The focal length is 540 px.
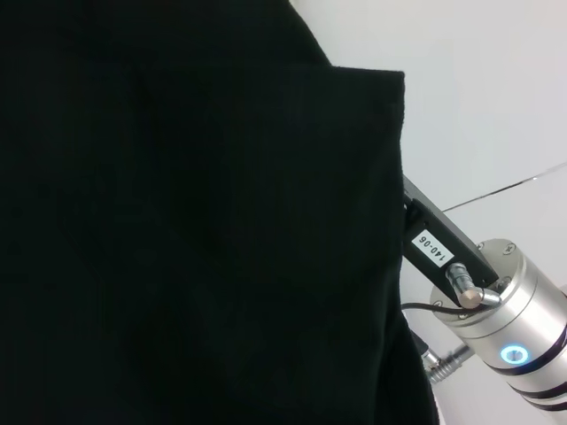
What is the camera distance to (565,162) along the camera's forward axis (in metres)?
0.603

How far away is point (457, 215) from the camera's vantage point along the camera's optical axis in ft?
2.117

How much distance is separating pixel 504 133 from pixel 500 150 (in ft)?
0.068

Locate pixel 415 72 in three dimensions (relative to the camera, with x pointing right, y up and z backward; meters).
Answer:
(0.167, 0.174, -0.660)

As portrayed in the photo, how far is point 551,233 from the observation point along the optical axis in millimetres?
611

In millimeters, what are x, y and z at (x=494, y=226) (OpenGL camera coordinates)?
(252, -13, -632)

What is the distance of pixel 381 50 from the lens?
2.213 feet

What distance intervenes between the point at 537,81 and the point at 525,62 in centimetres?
2.6

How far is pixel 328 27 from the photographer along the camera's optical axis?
69.9 cm

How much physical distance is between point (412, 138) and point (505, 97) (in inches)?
4.37

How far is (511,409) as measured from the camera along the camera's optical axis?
2.241ft

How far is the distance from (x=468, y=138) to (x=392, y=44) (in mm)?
149

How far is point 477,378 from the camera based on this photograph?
69.6 centimetres

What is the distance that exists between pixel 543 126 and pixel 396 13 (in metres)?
0.219

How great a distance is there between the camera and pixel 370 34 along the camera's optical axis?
0.680m

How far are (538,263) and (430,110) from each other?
216mm

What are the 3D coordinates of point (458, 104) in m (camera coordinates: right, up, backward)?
(0.214, 0.132, -0.642)

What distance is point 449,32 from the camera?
64.5cm
